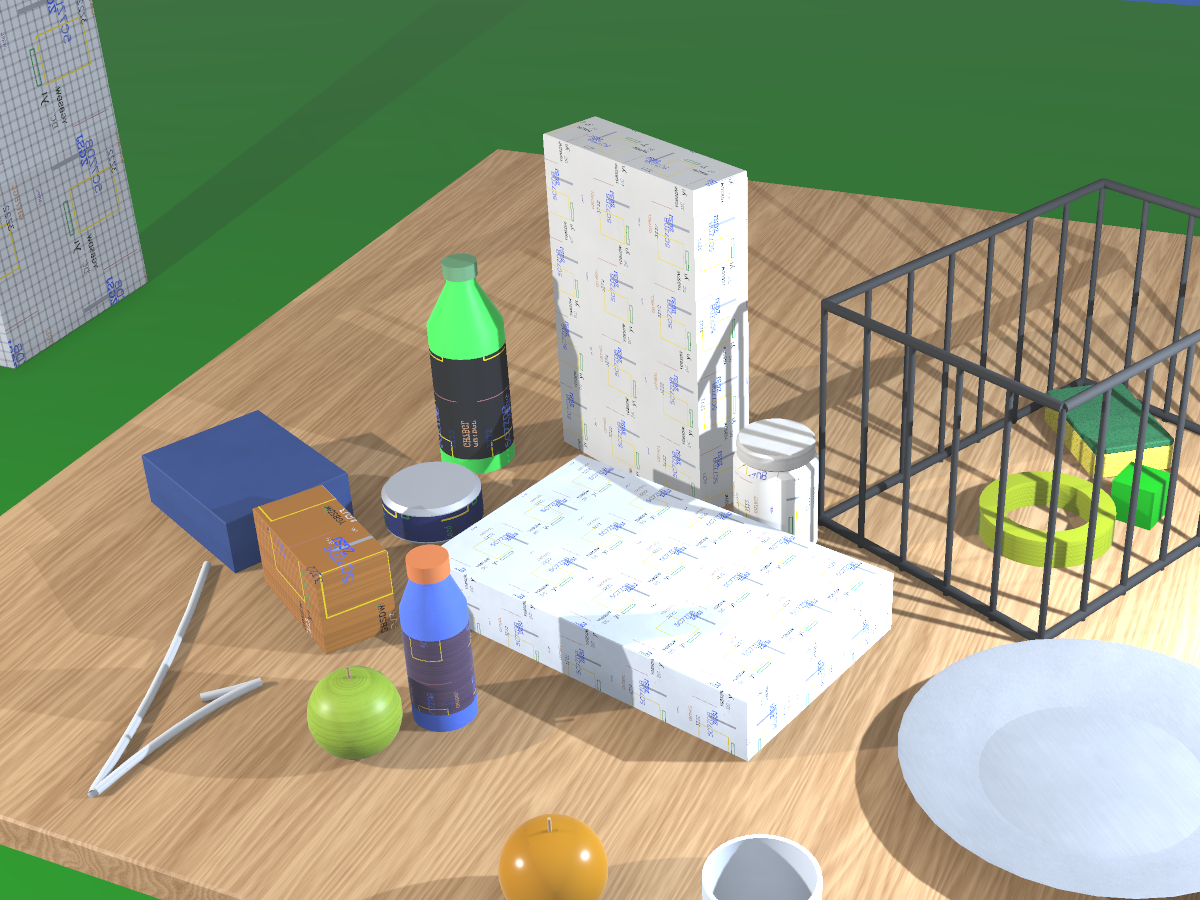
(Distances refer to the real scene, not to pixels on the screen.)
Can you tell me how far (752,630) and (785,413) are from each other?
16.29 inches

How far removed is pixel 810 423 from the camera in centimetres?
160.9

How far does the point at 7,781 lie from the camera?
1231 millimetres

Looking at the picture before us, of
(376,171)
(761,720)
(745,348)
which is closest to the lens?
(761,720)

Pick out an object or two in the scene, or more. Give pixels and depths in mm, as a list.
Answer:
- box [669,601]: 1289 mm

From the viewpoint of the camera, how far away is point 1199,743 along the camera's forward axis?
3.917ft

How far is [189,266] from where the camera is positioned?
3939 mm

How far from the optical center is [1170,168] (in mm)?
4149

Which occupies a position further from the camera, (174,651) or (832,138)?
(832,138)

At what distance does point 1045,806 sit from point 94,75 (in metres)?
2.96

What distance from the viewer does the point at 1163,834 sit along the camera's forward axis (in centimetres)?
112.4

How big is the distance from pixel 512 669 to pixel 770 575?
20.6 centimetres

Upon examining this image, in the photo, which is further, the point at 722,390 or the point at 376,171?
the point at 376,171

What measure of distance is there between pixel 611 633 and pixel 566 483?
8.34 inches

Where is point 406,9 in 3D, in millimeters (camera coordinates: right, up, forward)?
(-621, 1413, 5604)

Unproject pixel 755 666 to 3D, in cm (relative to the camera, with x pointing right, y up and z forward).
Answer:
(10.8, -15.1, 121.7)

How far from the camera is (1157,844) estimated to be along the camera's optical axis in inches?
43.96

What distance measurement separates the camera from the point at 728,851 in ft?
3.39
